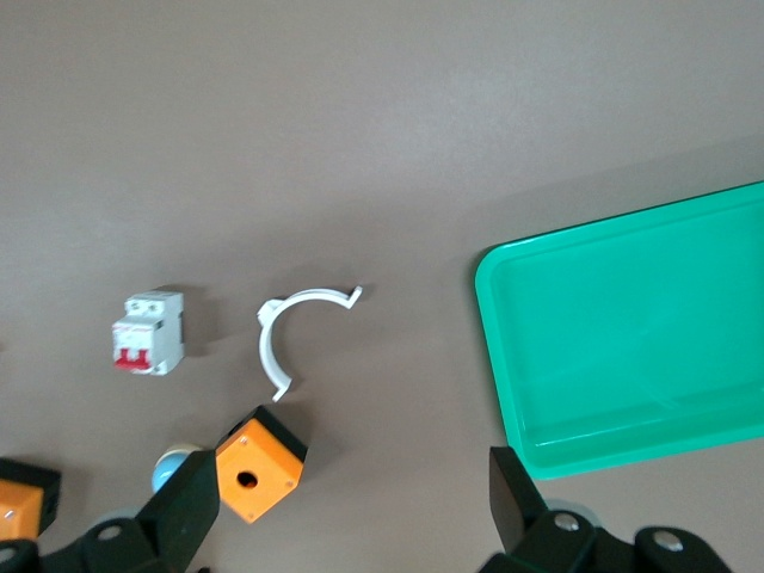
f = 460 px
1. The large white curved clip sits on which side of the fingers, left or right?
I'm going with left.
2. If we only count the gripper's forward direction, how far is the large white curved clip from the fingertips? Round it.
About 32 cm, forward only.
